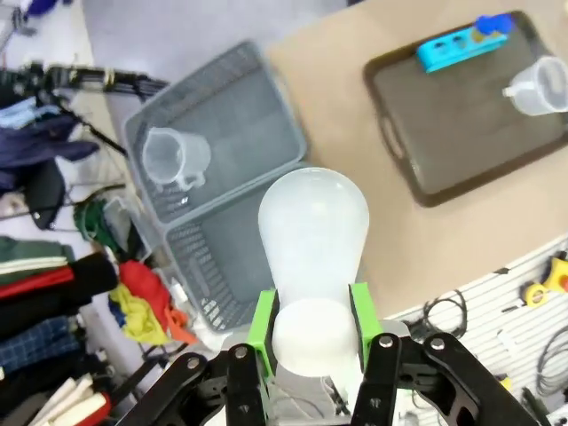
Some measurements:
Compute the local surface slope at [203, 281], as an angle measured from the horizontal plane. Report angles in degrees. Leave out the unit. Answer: 87
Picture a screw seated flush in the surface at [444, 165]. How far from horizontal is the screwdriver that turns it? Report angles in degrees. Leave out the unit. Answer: 89
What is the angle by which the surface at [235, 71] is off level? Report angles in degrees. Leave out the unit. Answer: 85
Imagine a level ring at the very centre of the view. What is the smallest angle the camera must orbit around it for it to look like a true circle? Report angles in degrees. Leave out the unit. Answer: 18
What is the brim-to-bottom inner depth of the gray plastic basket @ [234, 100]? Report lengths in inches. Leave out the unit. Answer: 5
